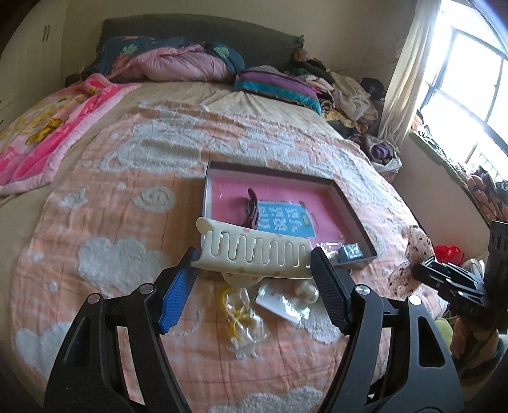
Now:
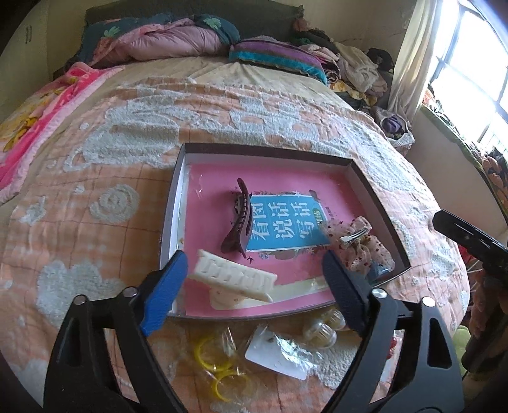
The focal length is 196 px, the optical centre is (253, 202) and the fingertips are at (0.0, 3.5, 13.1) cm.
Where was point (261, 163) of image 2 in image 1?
[264, 180]
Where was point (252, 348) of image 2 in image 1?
[260, 296]
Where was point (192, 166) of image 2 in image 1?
[213, 178]
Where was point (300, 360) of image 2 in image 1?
[293, 312]
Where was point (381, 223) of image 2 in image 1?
[355, 228]
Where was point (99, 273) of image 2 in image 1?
[143, 246]
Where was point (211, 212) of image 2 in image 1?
[229, 210]
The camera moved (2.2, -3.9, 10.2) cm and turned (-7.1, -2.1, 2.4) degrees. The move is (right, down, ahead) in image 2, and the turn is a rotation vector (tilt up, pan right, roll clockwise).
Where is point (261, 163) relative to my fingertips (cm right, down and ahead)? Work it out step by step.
In image 1: (264, 180)
Lens distortion: small
With the camera's turn undone = (264, 180) rotated by (7.1, 2.1, -2.4) degrees = (270, 154)
Disparity in x = 270 − 261 = 9 px, too small to triangulate
Estimated depth ≈ 30.3 cm
Right of the camera = (x − centre x) × depth ÷ focal length = (261 − 253) × 30.3 ÷ 196 = 1.2 cm
Down from the camera = (y − centre y) × depth ÷ focal length = (163 − 202) × 30.3 ÷ 196 = -6.0 cm
Offset = (right, down, depth) − fingertips = (1.2, -6.0, 30.3) − (0.0, 3.5, 13.1) = (1.2, -9.5, 17.2) cm
Between the fingers? no
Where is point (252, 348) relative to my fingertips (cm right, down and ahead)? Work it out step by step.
In image 1: (260, 296)
Lens distortion: too large to triangulate
Estimated depth ≈ 13.8 cm
Right of the camera ≈ -0.1 cm
Down from the camera ≈ 12.9 cm
Offset = (right, down, depth) − fingertips = (-0.1, 12.9, 13.8) − (0.0, 3.5, 13.1) = (-0.1, 9.4, 0.7) cm
Between the fingers? no
